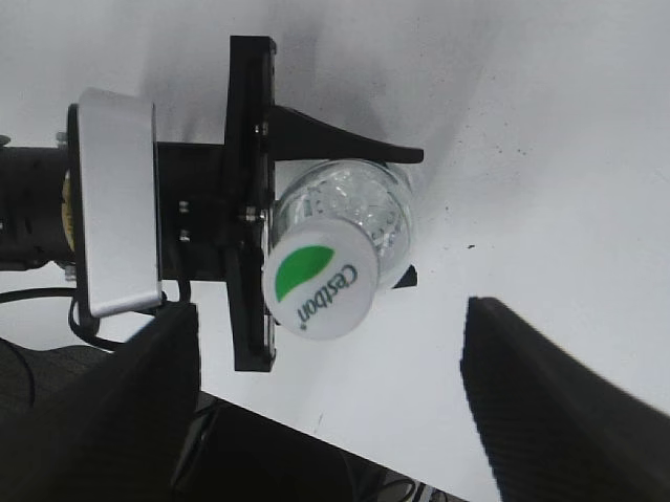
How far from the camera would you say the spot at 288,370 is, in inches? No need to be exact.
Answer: 14 inches.
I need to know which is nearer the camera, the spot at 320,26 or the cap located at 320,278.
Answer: The cap located at 320,278.
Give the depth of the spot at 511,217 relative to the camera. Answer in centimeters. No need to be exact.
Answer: 29 centimeters.
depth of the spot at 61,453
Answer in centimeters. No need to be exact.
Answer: 7 centimeters.
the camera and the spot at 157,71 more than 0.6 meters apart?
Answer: No.
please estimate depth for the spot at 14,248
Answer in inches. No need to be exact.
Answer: 9 inches.
